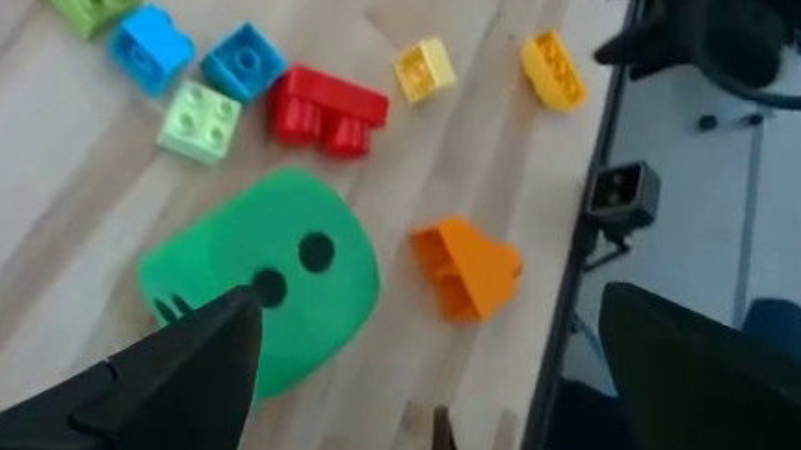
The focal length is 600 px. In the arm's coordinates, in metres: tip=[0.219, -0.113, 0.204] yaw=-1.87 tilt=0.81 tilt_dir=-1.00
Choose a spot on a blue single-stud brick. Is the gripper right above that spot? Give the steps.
Blue single-stud brick: pixel (151, 49)
Spot straight below the gripper: (148, 335)
Offset right in the picture ~ -0.016 m
Offset up in the picture ~ 0.131 m
Picture right, in the arm's axes = (cos(yaw), sin(yaw)) = (cos(-1.87), sin(-1.87)) = (-0.295, -0.956)
Picture up, in the arm's axes = (-sin(yaw), cos(yaw)) = (0.956, -0.295)
Move = offset right * picture right + offset up * picture up = -0.016 * (-0.295, -0.956) + 0.131 * (0.956, -0.295) = (0.130, -0.023) m
New position = tip + move = (0.219, -0.113) + (0.130, -0.023) = (0.349, -0.136) m
Length of the move = sqrt(0.130**2 + (-0.023)**2) = 0.132 m
Lined up (within 0.02 m)? 0.132 >= 0.02, so no
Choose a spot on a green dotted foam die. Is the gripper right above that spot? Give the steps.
Green dotted foam die: pixel (279, 242)
Spot straight below the gripper: (148, 335)
Offset right in the picture ~ 0.031 m
Offset up in the picture ~ 0.036 m
Picture right, in the arm's axes = (cos(yaw), sin(yaw)) = (cos(-1.87), sin(-1.87)) = (-0.295, -0.956)
Picture up, in the arm's axes = (-sin(yaw), cos(yaw)) = (0.956, -0.295)
Move = offset right * picture right + offset up * picture up = 0.031 * (-0.295, -0.956) + 0.036 * (0.956, -0.295) = (0.025, -0.040) m
New position = tip + move = (0.219, -0.113) + (0.025, -0.040) = (0.244, -0.153) m
Length of the move = sqrt(0.025**2 + (-0.040)**2) = 0.047 m
Lined up (within 0.02 m)? 0.047 >= 0.02, so no
